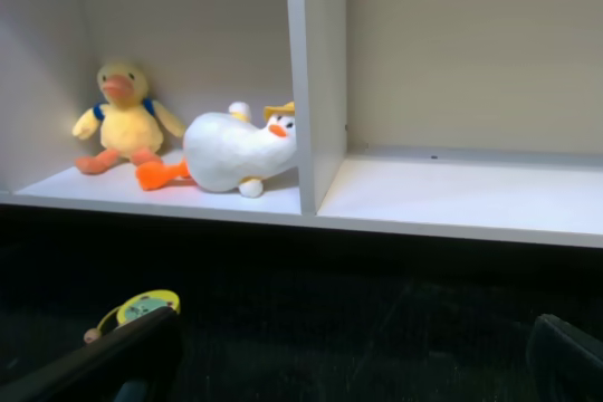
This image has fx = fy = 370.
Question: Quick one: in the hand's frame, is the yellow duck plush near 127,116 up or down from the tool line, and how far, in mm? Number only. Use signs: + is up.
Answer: -35

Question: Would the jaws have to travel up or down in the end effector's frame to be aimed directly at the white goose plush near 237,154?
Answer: down

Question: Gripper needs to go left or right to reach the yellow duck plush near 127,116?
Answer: left

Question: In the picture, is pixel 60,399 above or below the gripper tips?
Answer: Below

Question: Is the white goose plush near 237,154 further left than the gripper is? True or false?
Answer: True

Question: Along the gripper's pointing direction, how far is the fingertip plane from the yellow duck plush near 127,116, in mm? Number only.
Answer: 337

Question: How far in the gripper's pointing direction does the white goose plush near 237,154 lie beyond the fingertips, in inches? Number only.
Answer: 9.5

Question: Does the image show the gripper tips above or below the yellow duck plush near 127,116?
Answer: Below

